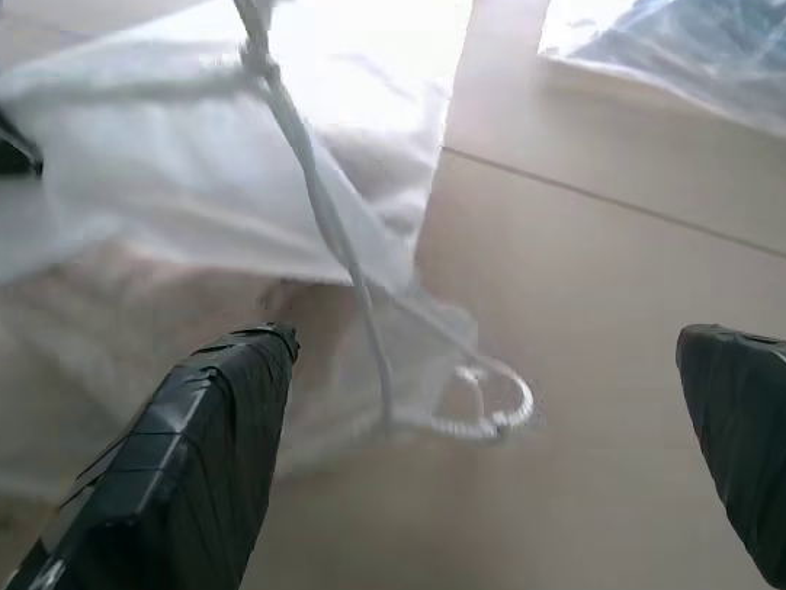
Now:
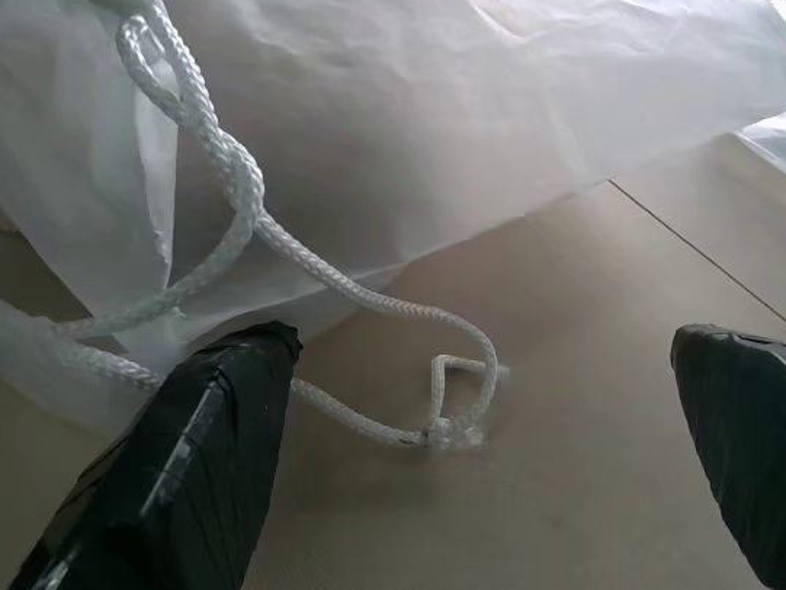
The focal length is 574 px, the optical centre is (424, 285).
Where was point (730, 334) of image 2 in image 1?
on the gripper
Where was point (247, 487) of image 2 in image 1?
on the gripper
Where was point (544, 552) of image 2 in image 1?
[497, 497]
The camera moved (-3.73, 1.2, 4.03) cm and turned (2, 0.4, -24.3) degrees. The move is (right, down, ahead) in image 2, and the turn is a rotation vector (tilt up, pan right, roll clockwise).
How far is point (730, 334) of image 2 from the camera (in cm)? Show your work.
In image 1: it moves with the camera, so can't triangulate
Estimated depth ≈ 8.5 cm
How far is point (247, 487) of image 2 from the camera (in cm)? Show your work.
In image 1: it moves with the camera, so can't triangulate
Estimated depth ≈ 7.6 cm
